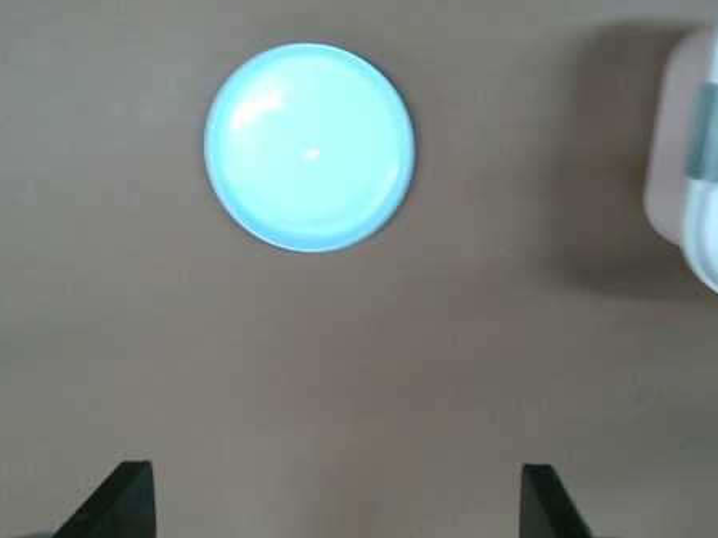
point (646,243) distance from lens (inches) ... 23.3
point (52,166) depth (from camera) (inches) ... 23.3
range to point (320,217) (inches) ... 23.2
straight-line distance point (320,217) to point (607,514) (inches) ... 17.4
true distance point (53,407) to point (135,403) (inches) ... 3.4
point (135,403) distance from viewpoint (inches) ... 25.4
